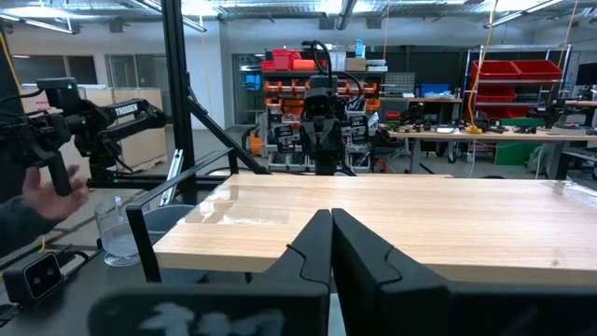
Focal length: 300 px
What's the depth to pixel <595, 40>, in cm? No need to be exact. It's about 370 centimeters away.
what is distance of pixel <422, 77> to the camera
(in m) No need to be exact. Depth: 3.81 meters.
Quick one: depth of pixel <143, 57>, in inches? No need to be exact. Close to 158 inches.
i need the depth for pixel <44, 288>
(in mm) It's 374 millimeters away.
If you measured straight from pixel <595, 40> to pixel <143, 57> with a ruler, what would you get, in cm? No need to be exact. Somewhere around 577 centimeters.
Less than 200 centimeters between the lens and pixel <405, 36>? nope
